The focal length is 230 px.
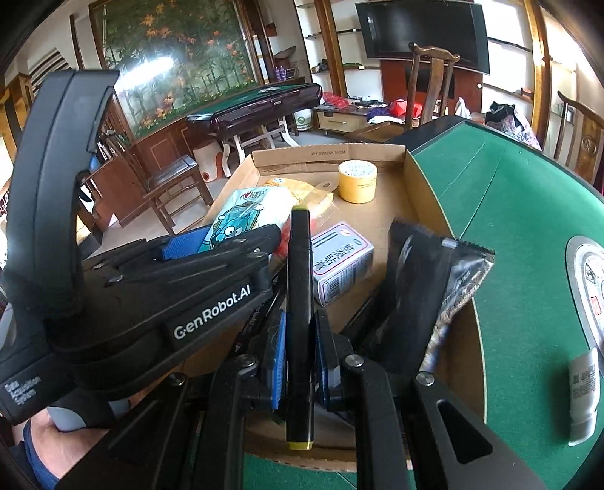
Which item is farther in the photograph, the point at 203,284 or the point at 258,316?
the point at 258,316

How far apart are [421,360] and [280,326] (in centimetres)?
7.1

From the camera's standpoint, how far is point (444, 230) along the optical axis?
0.160m

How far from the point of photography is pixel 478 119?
48.50 inches

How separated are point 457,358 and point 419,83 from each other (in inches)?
98.34

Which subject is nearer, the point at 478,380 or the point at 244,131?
the point at 478,380

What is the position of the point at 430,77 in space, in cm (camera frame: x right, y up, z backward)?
(54.3, 74.4, -63.4)

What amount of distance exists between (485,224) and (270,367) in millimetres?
261

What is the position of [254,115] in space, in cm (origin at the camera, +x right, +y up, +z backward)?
(-29.3, 90.2, -127.5)

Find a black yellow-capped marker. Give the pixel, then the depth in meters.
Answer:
(299, 301), 0.116 meters

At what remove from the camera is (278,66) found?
2419 millimetres

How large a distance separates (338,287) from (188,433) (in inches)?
4.89

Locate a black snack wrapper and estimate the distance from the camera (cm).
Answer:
[446, 286], 10.5 cm

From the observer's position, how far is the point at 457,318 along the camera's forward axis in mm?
126

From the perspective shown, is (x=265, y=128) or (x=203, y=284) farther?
(x=265, y=128)

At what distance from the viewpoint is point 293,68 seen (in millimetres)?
2469

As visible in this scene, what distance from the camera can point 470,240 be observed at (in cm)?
18.9

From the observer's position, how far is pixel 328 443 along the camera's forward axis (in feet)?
0.339

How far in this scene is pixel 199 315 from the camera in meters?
0.060
